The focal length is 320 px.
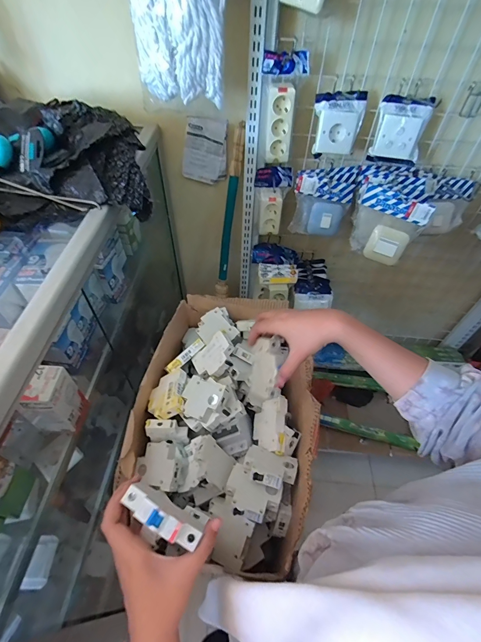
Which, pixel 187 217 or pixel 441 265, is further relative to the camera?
pixel 441 265

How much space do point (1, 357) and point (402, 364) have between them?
18.50 inches

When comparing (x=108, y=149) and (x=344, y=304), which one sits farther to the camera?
(x=344, y=304)

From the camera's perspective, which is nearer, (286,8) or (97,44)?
(286,8)

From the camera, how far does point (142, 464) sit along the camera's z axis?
51.4cm

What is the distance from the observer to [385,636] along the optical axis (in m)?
0.187

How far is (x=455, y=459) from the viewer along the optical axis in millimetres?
349

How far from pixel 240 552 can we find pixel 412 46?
103.3 centimetres

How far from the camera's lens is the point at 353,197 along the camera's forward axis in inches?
32.85

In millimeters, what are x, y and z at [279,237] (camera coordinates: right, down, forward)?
(126, -273, 1044)

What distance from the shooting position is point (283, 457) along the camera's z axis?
0.492 m

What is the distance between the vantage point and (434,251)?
43.63 inches

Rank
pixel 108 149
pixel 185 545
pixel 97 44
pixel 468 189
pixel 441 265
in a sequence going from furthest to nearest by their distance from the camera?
1. pixel 441 265
2. pixel 468 189
3. pixel 97 44
4. pixel 108 149
5. pixel 185 545

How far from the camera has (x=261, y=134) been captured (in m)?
0.775

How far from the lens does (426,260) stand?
1154mm

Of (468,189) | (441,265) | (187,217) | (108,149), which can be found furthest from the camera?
(441,265)

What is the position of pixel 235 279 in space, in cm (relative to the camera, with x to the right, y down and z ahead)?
(-1.8, -15.1, 117.1)

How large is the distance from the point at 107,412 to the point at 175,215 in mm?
658

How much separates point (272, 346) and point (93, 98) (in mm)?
826

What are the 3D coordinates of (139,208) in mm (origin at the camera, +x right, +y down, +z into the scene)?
(-188, -210, 601)

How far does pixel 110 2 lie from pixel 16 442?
0.945 m

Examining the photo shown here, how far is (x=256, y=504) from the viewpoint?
1.415 ft

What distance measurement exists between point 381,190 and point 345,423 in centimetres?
92.2
